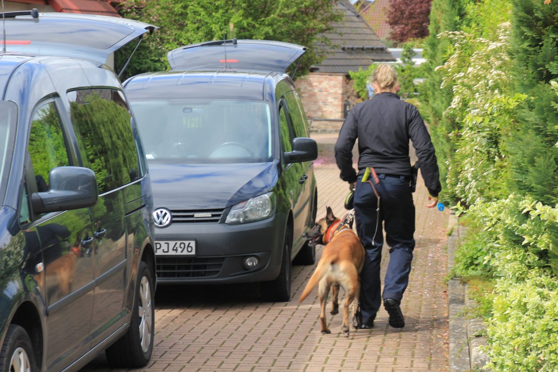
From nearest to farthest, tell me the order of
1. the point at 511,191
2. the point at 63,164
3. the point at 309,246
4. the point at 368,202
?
the point at 63,164 → the point at 511,191 → the point at 368,202 → the point at 309,246

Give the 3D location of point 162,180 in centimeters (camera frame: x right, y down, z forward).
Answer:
(-108, -5, 1666)

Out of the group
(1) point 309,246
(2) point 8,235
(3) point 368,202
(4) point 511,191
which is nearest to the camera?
(2) point 8,235

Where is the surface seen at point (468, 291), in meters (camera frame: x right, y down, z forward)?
(1.65, 0.91, 15.59)

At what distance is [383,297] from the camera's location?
14750mm

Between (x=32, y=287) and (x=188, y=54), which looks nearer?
(x=32, y=287)

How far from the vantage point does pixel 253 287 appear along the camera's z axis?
752 inches

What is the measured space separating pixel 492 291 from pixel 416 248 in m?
8.85

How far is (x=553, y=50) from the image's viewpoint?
11039 millimetres

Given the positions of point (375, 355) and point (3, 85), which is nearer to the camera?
point (3, 85)

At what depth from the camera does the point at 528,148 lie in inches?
429

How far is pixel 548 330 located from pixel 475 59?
764 cm

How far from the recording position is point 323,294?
46.2ft

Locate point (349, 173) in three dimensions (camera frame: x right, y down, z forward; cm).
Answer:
(59, -10, 1497)

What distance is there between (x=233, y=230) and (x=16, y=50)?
14.3 feet

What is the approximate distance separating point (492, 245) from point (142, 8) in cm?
3851

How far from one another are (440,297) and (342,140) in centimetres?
318

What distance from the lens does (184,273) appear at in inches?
639

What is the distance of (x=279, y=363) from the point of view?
12883mm

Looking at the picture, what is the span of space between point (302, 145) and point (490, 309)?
4.81m

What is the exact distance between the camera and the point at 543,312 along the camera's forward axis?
10055 millimetres

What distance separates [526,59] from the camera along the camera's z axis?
11.5 m

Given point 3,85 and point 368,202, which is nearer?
point 3,85
